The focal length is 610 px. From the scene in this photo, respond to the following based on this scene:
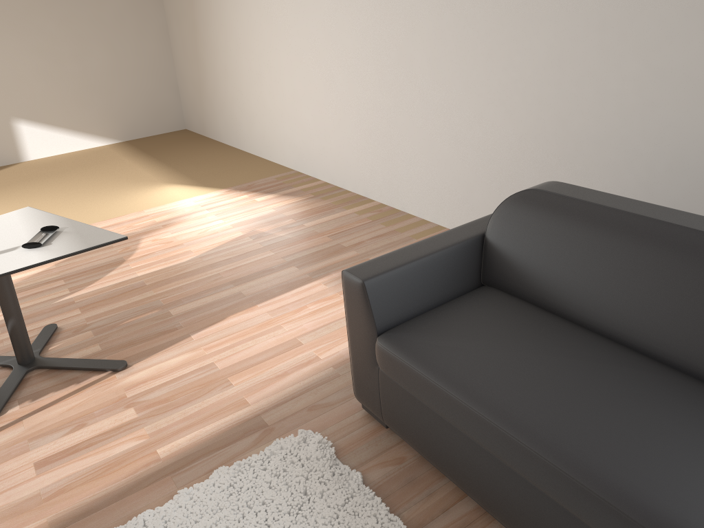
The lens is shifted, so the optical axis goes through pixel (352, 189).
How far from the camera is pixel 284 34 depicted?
5.56 meters

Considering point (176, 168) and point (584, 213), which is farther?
point (176, 168)

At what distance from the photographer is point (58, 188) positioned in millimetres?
6211

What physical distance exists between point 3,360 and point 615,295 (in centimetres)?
293

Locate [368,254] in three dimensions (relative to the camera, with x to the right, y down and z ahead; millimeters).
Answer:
(107, 433, 3995)

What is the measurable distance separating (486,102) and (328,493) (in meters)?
2.43

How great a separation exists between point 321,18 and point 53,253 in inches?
121

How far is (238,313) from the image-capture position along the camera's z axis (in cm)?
340

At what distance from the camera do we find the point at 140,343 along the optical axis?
3188 millimetres

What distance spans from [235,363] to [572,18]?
2.40 m

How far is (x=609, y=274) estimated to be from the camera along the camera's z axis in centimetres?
206

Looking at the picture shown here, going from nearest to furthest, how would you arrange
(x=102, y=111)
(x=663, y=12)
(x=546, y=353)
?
1. (x=546, y=353)
2. (x=663, y=12)
3. (x=102, y=111)

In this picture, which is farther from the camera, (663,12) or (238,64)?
(238,64)

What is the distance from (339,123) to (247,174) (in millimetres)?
1386

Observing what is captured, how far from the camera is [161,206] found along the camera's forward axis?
5.35 m

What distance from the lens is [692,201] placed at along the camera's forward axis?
278 centimetres

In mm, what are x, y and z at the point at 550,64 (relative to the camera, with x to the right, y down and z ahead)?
(1062, -665, 3241)

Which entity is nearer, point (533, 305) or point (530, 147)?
point (533, 305)

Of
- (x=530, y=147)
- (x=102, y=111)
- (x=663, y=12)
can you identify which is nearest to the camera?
(x=663, y=12)

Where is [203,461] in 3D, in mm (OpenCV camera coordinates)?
(-571, 1046, 2323)

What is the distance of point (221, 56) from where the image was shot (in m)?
6.91

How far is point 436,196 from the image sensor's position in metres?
4.32

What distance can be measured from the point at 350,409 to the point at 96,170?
5238 mm
